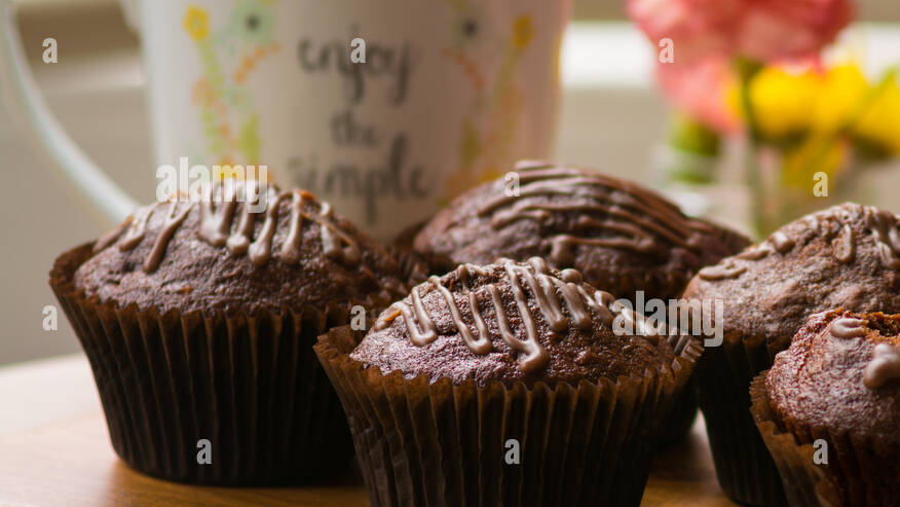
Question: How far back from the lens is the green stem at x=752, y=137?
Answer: 74.7 centimeters

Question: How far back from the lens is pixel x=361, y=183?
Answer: 61.9 centimeters

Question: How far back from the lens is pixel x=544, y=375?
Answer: 51.7 centimeters

